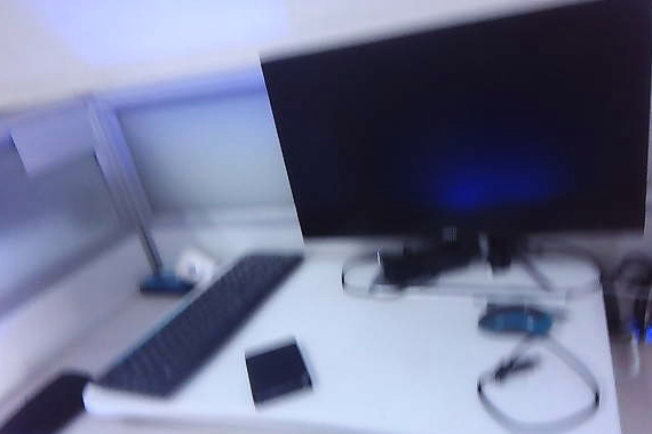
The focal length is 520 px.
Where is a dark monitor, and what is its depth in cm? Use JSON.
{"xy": [499, 126], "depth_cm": 72.9}
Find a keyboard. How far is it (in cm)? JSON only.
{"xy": [171, 354], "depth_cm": 80.2}
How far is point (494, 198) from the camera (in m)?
0.78
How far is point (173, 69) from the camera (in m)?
1.02
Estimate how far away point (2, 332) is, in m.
0.90
